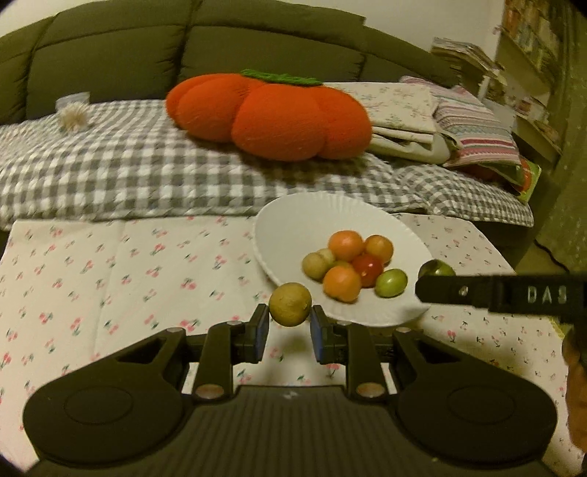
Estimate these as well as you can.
(1) Checking: how far is the cherry-print cloth at (128,264) from my camera right now? Use inches. If it isn't there, say unknown.
Solution: 9.9 inches
(2) Any small yellow-brown fruit in view?
Solution: Yes
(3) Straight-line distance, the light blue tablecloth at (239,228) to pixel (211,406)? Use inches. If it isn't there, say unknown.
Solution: unknown
(4) As seen in the photo, which lies farther from the camera: pixel (393,29) or pixel (144,214)?
Solution: Pixel (393,29)
(5) In this picture, how far from the camera is pixel (403,164)? Use inches.
Solution: 23.7 inches
